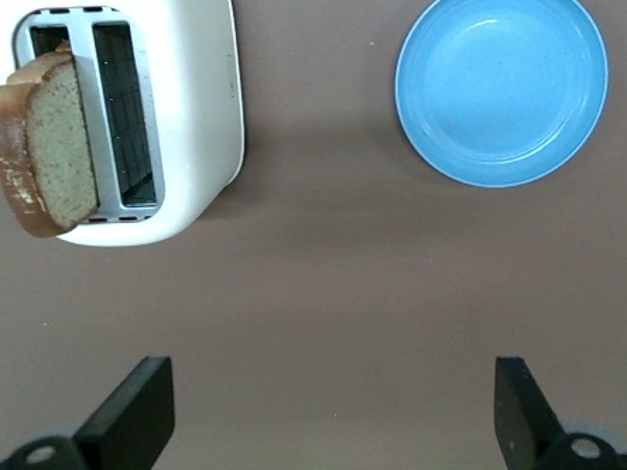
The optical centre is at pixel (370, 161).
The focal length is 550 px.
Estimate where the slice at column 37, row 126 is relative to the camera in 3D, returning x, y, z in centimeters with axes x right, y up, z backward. -19.4, 2.0, -31.6
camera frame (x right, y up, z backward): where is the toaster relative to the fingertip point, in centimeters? -14.1, 16.7, -18.9
